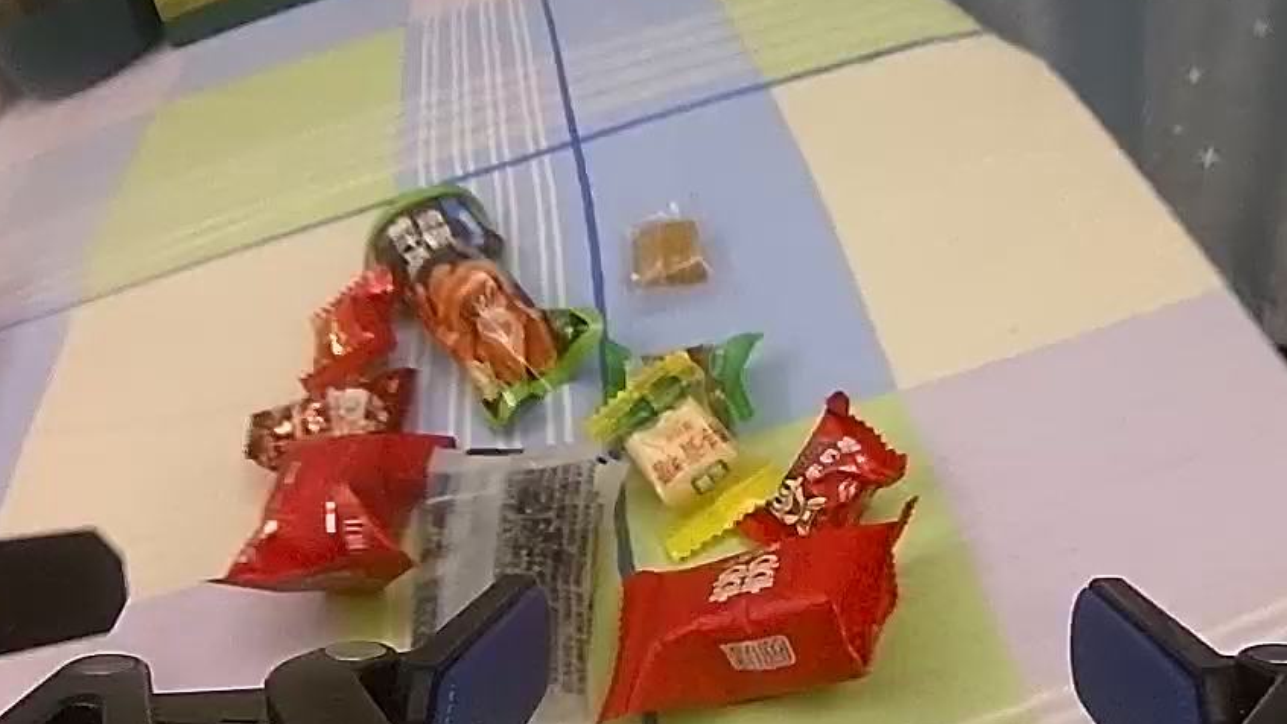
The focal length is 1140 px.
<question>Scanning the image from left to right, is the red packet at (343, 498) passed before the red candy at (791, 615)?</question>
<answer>yes</answer>
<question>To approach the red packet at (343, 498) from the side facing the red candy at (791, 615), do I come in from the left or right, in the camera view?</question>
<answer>right</answer>
